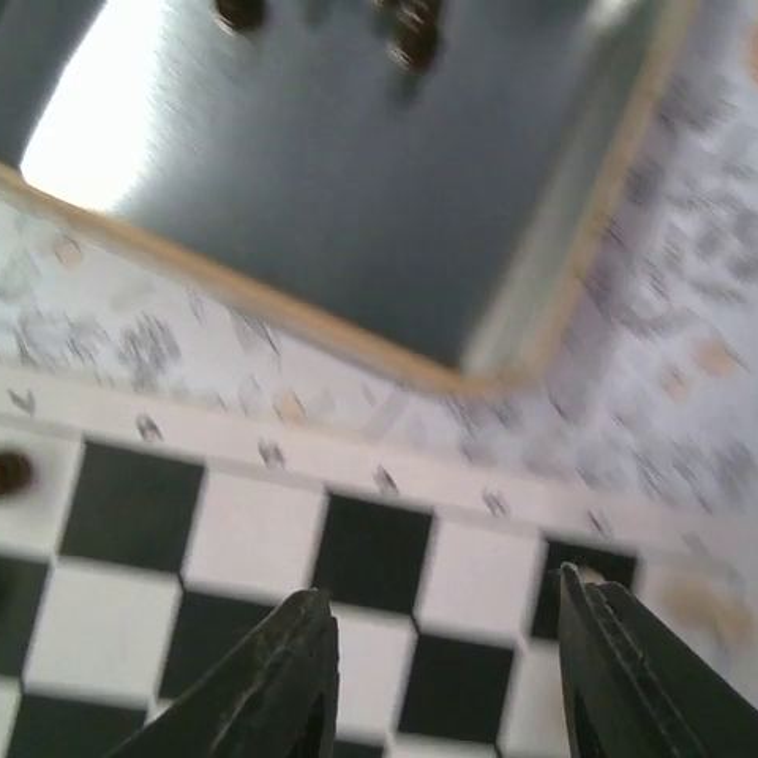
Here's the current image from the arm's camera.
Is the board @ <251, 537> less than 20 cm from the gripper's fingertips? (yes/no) Yes
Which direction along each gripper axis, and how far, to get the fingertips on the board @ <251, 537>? Left 6.6 cm, down 6.1 cm, forward 9.6 cm
